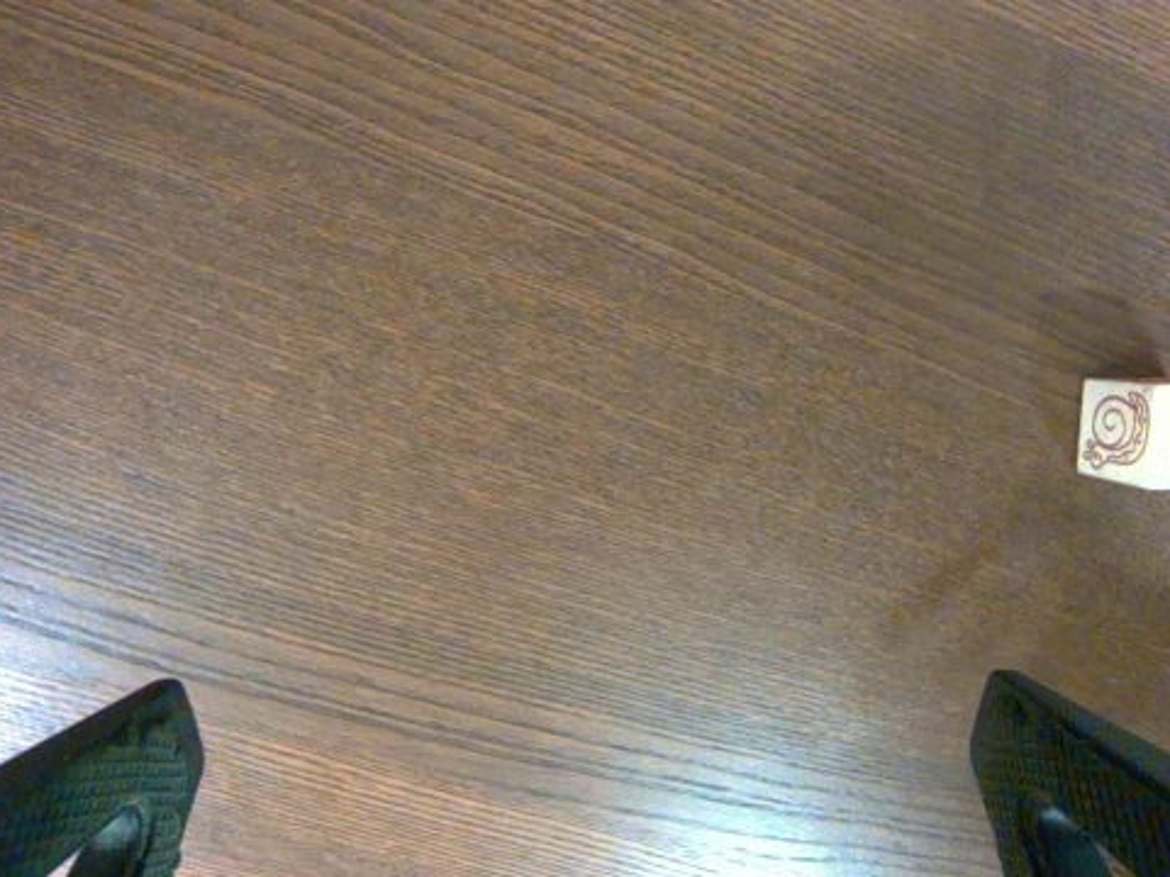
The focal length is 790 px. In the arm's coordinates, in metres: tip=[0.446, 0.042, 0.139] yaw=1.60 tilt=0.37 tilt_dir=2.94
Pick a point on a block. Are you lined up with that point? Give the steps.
Block: at (1161, 429)
Going straight down, the gripper lands at: (547, 504)
Gap right in the picture ≈ 0.173 m
Gap up in the picture ≈ 0.026 m
Picture right, in the arm's axes = (cos(yaw), sin(yaw)) = (cos(1.60), sin(1.60)) = (-0.029, 1.000)
Picture up, in the arm's axes = (-sin(yaw), cos(yaw)) = (-1.000, -0.029)
Move = gap right · picture right + gap up · picture up = 0.173 · (-0.029, 1.000) + 0.026 · (-1.000, -0.029) = (-0.031, 0.172) m
Goal = tip + move = (0.446, 0.042) + (-0.031, 0.172) = (0.415, 0.214) m
Distance to move = √((-0.031)² + 0.172²) = 0.175 m
Lined up (within 0.02 m)? 0.175 ≥ 0.02, so no
